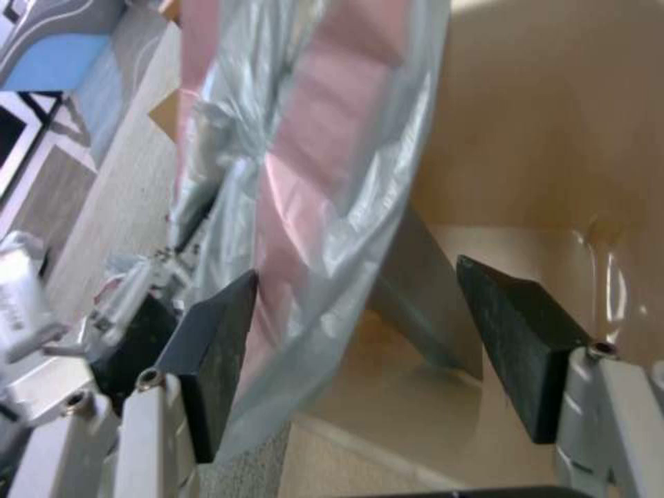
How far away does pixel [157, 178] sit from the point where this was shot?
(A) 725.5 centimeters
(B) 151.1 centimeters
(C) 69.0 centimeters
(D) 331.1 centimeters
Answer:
B
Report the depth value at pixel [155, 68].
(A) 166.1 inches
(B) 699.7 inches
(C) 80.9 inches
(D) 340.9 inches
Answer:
C
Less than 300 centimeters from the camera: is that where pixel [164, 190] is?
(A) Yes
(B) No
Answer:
A
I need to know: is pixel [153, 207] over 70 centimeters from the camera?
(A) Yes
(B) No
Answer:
A
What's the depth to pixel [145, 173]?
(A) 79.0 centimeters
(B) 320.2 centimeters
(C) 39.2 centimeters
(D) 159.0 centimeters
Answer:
D
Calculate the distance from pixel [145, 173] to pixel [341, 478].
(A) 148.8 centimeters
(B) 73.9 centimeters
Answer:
A
